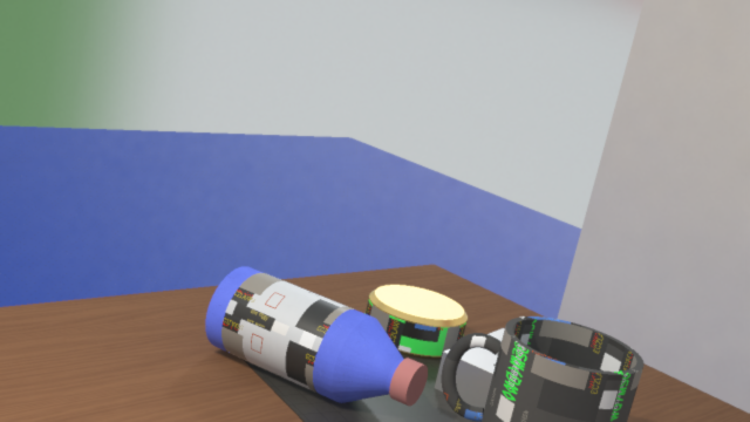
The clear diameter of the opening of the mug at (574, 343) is 8 cm.
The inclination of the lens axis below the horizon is 14 deg.
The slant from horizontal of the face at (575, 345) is 90 deg.
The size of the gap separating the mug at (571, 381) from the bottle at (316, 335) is 1 cm.
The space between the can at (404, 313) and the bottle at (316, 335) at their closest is 8 cm.
